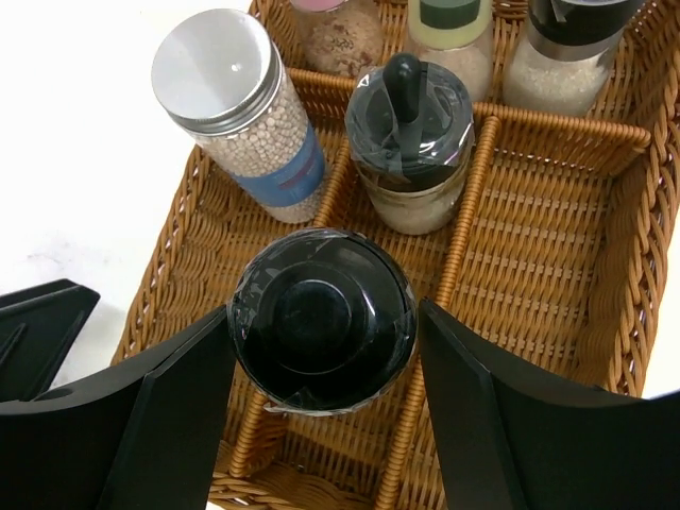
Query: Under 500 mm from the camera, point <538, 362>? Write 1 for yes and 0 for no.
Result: 1
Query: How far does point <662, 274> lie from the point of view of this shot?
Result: Judging by eye, point <662, 274> is 212 mm from the camera.
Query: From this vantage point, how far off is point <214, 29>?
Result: The depth of point <214, 29> is 186 mm.
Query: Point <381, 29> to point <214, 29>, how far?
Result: The distance from point <381, 29> to point <214, 29> is 173 mm.
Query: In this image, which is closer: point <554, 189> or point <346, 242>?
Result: Between point <554, 189> and point <346, 242>, the one closer to the camera is point <346, 242>.
